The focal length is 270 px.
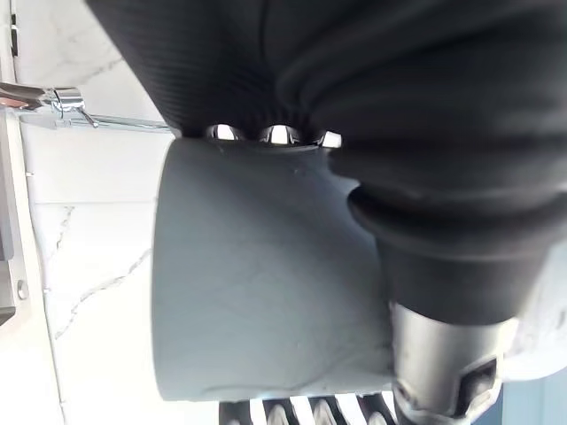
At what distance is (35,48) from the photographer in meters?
0.425

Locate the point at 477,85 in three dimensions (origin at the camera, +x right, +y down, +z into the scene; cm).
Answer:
(2.9, -2.1, 4.3)

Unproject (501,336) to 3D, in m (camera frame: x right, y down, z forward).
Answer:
(0.050, 0.028, 0.064)

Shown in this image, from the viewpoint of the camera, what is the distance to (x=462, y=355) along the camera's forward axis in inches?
2.56

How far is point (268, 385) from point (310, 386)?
0.039ft

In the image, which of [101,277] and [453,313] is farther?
[101,277]

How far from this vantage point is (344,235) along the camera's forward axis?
7.8 cm

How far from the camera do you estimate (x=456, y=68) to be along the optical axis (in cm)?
4.2

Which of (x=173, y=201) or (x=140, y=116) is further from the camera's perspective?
(x=140, y=116)

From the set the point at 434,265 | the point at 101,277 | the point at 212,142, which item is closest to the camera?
the point at 434,265

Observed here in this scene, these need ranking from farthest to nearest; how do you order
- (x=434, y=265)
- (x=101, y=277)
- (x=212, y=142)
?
1. (x=101, y=277)
2. (x=212, y=142)
3. (x=434, y=265)

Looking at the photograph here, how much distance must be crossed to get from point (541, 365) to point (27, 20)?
2.321ft

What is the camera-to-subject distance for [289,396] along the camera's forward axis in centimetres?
7.7

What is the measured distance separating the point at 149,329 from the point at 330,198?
0.597 metres

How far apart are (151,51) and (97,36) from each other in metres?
0.578

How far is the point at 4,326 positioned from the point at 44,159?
26.0 centimetres

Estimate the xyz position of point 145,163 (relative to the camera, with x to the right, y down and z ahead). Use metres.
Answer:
(-0.281, -0.110, 0.517)

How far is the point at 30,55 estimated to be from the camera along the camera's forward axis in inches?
16.63

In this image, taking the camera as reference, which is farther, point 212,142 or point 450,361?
point 212,142

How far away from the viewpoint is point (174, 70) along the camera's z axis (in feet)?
0.222

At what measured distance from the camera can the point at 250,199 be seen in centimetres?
7.9

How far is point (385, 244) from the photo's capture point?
0.210 ft

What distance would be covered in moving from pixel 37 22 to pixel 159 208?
0.598 m
